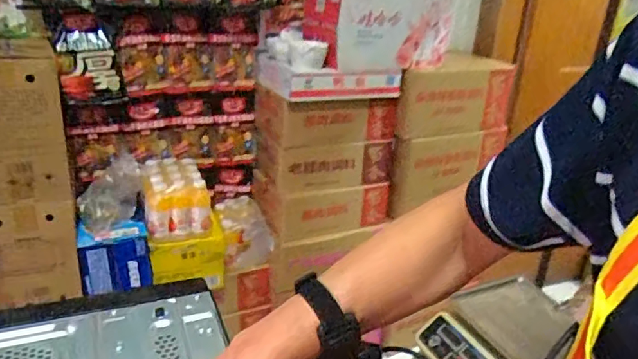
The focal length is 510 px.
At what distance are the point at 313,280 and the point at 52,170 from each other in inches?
39.69

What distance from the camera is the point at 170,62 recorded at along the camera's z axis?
1.442 metres

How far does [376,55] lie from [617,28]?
0.644 meters

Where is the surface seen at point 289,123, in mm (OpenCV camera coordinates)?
(-84, -159, 1443)

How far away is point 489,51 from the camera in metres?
1.803

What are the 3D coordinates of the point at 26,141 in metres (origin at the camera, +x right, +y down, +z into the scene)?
(-0.664, -0.085, 1.170)

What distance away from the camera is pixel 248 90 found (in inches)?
63.23

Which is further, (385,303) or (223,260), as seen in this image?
(223,260)

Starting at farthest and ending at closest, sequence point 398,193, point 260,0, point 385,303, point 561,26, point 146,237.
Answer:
1. point 561,26
2. point 398,193
3. point 260,0
4. point 146,237
5. point 385,303

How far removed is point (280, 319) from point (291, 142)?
1049 mm

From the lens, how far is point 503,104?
175.7 centimetres

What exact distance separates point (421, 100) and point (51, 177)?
1.016 metres

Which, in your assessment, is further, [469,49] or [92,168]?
[469,49]

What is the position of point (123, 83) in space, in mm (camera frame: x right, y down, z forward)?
(-533, -263, 1405)

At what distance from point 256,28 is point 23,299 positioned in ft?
3.132

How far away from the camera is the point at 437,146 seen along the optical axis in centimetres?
164.6

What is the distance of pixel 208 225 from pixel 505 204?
3.711ft

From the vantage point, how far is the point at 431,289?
1.437 ft

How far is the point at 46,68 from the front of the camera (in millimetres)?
1176

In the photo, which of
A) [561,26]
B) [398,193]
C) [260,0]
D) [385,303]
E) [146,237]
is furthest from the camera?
[561,26]

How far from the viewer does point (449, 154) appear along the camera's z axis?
65.62 inches

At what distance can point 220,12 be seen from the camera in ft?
4.779

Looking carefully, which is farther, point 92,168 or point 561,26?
point 561,26
